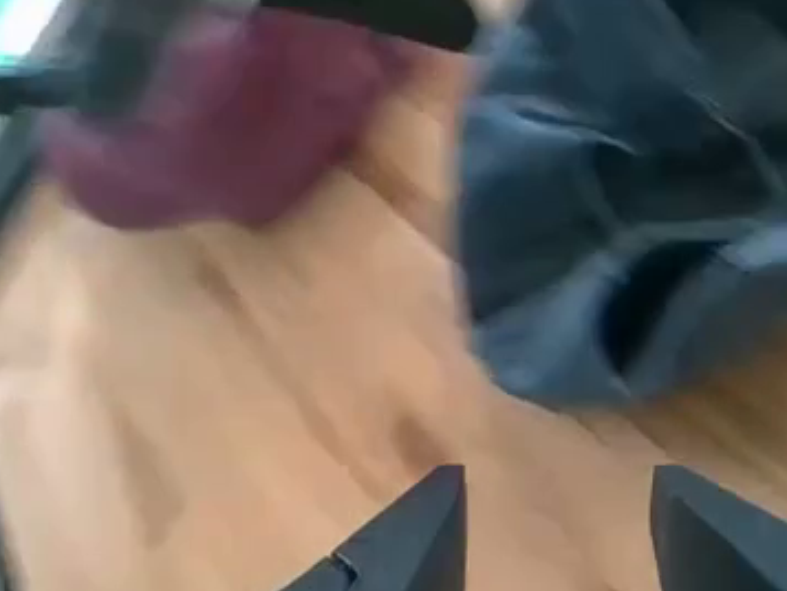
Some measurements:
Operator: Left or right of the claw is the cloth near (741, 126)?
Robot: right
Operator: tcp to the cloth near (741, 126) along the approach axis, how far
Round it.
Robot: 6 in
